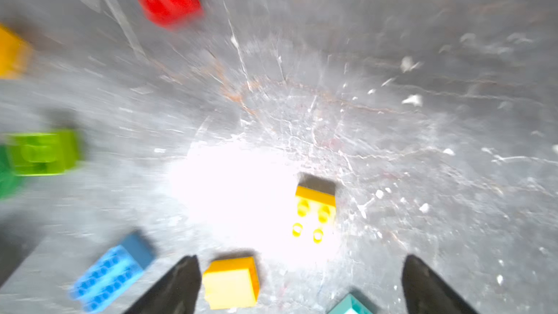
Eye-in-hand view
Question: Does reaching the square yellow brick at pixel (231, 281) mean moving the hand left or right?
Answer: Left

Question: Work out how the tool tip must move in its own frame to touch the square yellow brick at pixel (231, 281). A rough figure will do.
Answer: 62 mm to the left; 109 mm down; 66 mm forward

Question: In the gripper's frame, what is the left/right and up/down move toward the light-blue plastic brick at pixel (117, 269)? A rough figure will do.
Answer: 157 mm to the left; 101 mm down

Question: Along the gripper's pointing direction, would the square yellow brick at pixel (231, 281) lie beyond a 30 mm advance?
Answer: Yes

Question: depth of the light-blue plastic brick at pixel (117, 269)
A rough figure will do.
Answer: 203 mm

